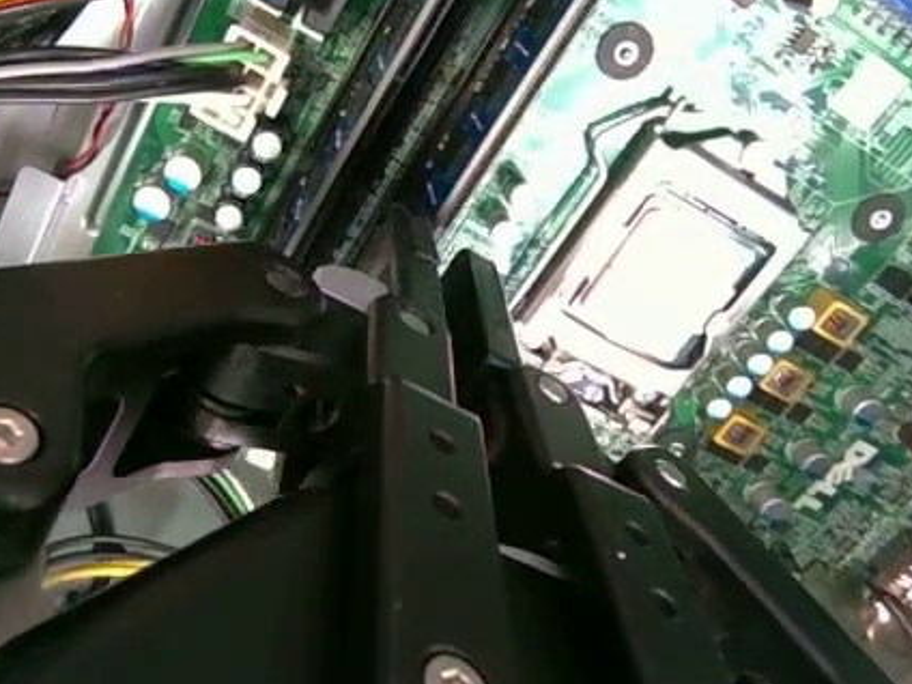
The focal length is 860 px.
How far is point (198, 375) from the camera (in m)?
0.109
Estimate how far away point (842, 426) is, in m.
0.223
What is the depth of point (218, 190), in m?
0.181
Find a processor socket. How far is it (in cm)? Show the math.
Position in the image: (676, 252)
Endpoints: (590, 367), (734, 171)
Apparent span = sqrt((734 - 590)**2 + (367 - 171)**2) = 243 px
Actual span ~ 5.5 cm
Distance = focal length * actual span / apparent span = 860 * 5.5 / 243 = 19.5 cm
